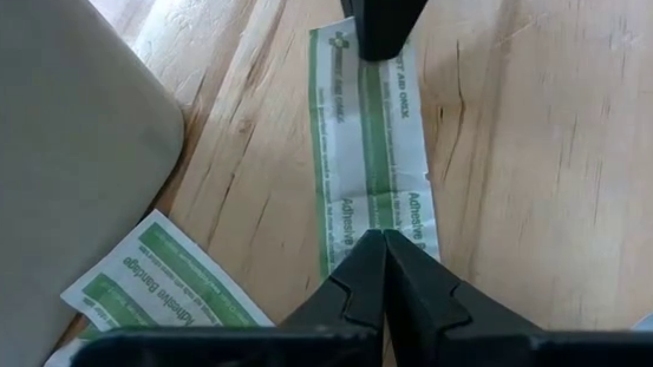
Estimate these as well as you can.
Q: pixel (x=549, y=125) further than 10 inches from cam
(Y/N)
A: N
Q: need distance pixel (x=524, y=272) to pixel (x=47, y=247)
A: Best guess: 12.4 centimeters.
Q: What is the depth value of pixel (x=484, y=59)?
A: It's about 11.6 centimeters away.
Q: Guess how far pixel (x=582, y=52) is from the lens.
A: Pixel (x=582, y=52) sits about 11.0 centimeters away.
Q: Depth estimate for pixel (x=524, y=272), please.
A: 9.6 centimeters or so.
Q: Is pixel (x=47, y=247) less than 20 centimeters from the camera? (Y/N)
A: Y
